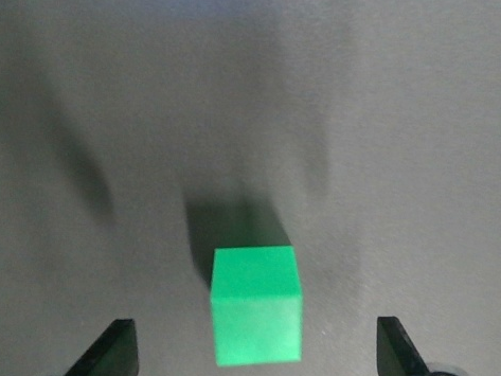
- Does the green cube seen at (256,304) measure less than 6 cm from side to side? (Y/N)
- Y
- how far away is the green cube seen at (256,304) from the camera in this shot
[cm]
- around 15.2 cm
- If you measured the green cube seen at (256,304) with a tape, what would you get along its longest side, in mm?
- around 48 mm
